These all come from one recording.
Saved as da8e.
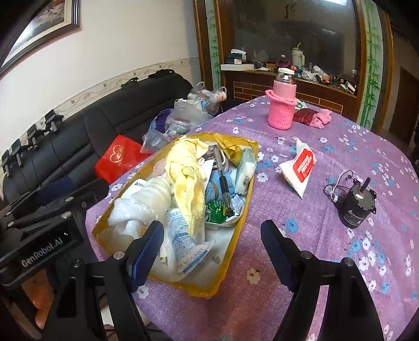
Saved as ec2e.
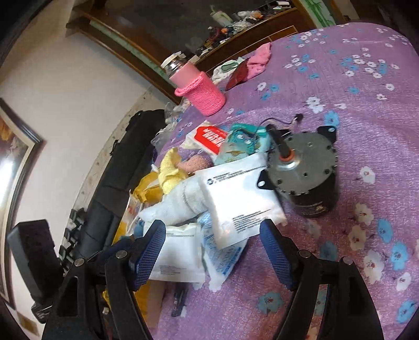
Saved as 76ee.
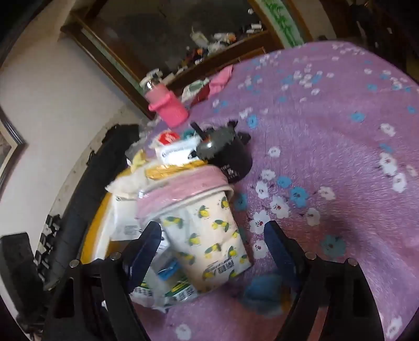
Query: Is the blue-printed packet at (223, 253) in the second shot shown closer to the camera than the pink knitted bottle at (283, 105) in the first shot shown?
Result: Yes
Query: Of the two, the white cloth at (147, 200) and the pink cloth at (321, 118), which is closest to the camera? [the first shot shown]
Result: The white cloth
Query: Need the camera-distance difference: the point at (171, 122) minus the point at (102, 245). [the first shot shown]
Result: About 86 centimetres
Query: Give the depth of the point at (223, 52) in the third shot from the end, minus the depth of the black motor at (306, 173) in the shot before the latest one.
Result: 107 centimetres
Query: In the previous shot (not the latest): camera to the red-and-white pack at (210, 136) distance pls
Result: About 23 centimetres
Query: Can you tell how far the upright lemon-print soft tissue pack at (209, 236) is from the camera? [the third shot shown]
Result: About 12 centimetres
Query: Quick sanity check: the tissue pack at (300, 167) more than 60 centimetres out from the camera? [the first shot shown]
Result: No
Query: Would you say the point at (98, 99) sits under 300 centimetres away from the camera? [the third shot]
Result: Yes
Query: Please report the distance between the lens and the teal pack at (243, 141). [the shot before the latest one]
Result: About 18 centimetres
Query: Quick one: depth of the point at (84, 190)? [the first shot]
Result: About 10 centimetres
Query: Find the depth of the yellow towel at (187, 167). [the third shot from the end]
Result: About 18 centimetres
